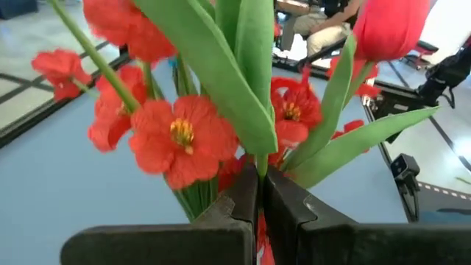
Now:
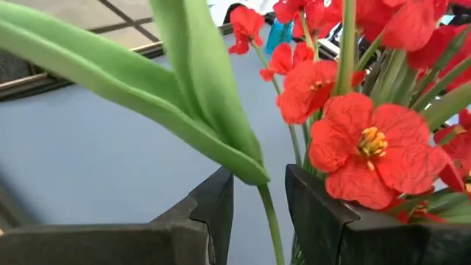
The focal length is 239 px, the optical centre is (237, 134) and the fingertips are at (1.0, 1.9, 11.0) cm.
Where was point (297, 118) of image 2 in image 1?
[111, 144]
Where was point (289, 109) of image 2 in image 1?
[102, 137]
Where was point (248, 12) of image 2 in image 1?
[56, 55]
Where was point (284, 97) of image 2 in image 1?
[95, 127]
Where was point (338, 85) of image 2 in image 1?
[127, 105]
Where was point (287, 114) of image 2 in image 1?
[101, 143]
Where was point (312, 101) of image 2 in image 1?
[118, 123]
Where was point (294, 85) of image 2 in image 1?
[104, 112]
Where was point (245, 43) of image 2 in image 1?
[69, 84]
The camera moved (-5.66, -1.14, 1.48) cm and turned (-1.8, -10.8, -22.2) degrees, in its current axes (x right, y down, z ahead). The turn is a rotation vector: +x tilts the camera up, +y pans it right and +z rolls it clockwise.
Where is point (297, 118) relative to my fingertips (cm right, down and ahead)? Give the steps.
Same point in image 1: (111, 144)
Lens distortion: small
Without the rotation = (111, 144) rotated by (1.8, 10.8, 22.2) degrees = (169, 100)
Shift in x = 169 - 297 = -128 px
Pixels from centre = 169 - 237 = -68 px
Depth = (focal length * move right - pixels from centre * move ahead) / shift = (239 * (-5.66) - (-68) * 1.48) / (-128) = (-1352.74 - (-100.64)) / (-128) = -1252.1 / (-128) = 9.8 cm
Right of the camera = (x - centre x) * depth / focal length = (297 - 237) * 9.8 / 239 = 2.5 cm
Down from the camera = (y - centre y) * depth / focal length = (118 - 134) * 9.8 / 239 = -0.7 cm
Offset = (right, down, depth) - fingertips = (2.5, -0.7, 9.8) - (1.0, 1.9, 11.0) = (1.5, -2.6, -1.2) cm
Would closing now pinch that exact spot? no
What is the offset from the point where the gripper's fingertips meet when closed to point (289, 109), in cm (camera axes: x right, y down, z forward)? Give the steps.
Same point in image 1: (102, 137)
Lens distortion: small
Without the rotation = (102, 137) rotated by (1.8, 10.8, 22.2) degrees = (164, 91)
Shift in x = 164 - 289 = -125 px
Pixels from centre = 164 - 237 = -73 px
Depth = (focal length * move right - pixels from centre * move ahead) / shift = (239 * (-5.66) - (-73) * 1.48) / (-125) = (-1352.74 - (-108.04)) / (-125) = -1244.7 / (-125) = 10.0 cm
Right of the camera = (x - centre x) * depth / focal length = (289 - 237) * 10.0 / 239 = 2.2 cm
Down from the camera = (y - centre y) * depth / focal length = (109 - 134) * 10.0 / 239 = -1.0 cm
Offset = (right, down, depth) - fingertips = (2.2, -1.0, 10.0) - (1.0, 1.9, 11.0) = (1.2, -2.9, -1.0) cm
Would closing now pinch that exact spot? no
